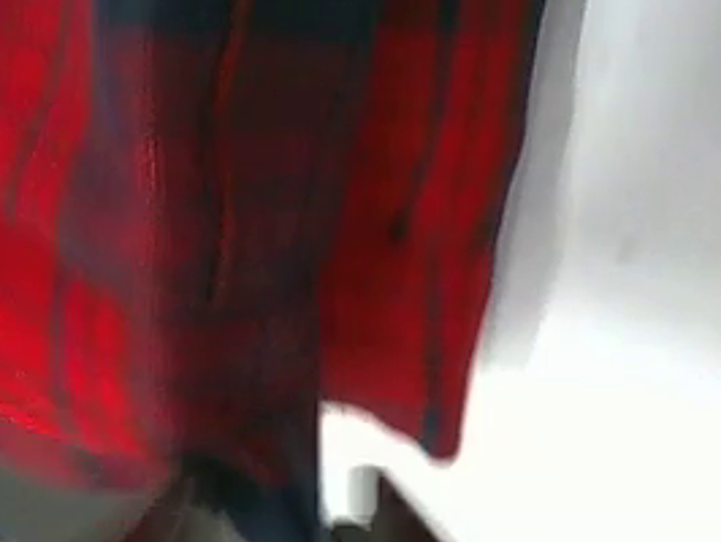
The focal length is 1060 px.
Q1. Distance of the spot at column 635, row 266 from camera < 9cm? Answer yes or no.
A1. No.

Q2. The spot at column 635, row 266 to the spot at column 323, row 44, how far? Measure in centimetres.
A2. 6.5cm.

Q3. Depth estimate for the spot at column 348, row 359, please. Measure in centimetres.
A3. 18.2cm.

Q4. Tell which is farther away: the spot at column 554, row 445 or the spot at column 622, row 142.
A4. The spot at column 554, row 445.

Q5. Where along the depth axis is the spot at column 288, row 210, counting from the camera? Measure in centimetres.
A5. 16.3cm.

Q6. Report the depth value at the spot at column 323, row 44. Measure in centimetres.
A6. 15.6cm.

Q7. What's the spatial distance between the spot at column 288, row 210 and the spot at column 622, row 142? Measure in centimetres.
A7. 5.4cm.

